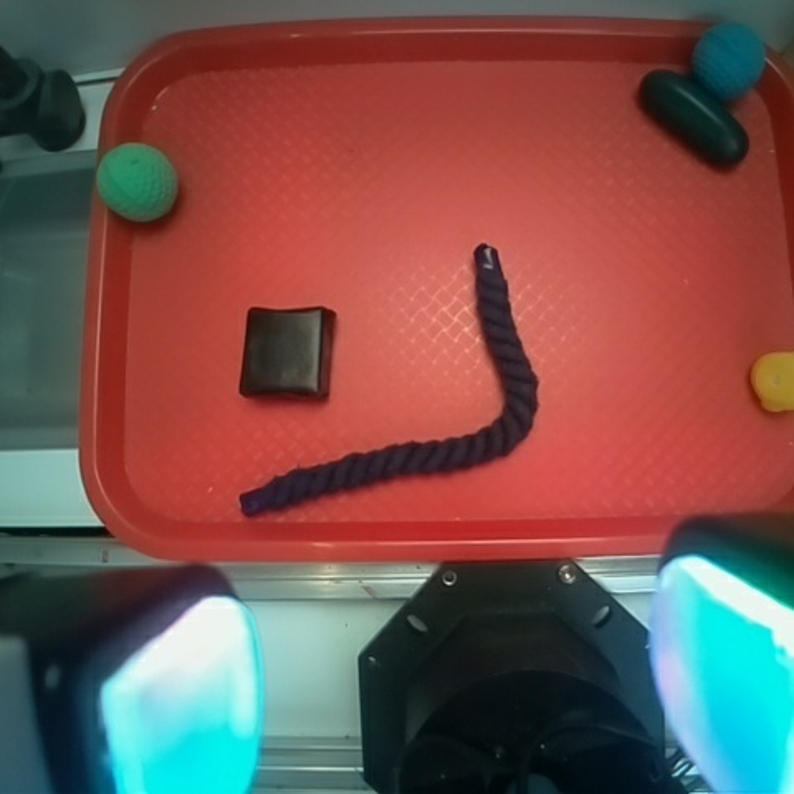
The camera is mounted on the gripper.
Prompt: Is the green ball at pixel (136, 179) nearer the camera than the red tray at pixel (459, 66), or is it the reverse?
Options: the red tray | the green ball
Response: the green ball

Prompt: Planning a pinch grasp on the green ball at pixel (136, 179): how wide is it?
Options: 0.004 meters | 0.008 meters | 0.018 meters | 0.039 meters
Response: 0.039 meters

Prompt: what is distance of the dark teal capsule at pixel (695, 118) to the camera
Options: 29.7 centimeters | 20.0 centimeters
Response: 29.7 centimeters

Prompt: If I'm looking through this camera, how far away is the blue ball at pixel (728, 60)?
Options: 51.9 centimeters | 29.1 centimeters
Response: 29.1 centimeters

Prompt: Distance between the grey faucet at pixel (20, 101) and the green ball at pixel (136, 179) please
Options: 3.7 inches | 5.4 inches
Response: 3.7 inches

